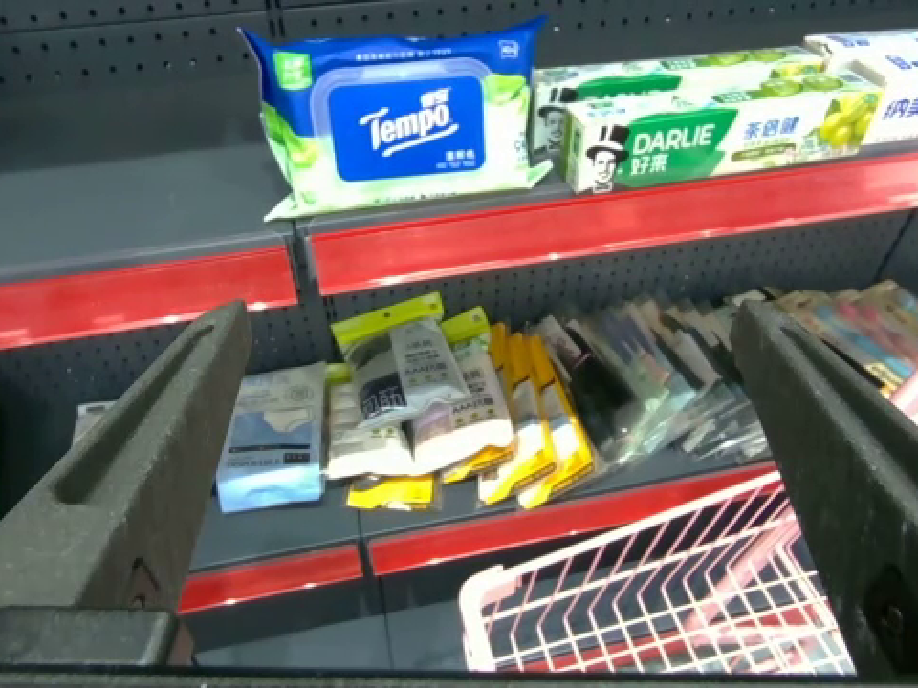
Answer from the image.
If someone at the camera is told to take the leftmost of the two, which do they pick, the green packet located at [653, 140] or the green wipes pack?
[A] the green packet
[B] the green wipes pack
[B]
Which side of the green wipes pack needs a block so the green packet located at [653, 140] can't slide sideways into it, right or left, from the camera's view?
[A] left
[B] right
[B]
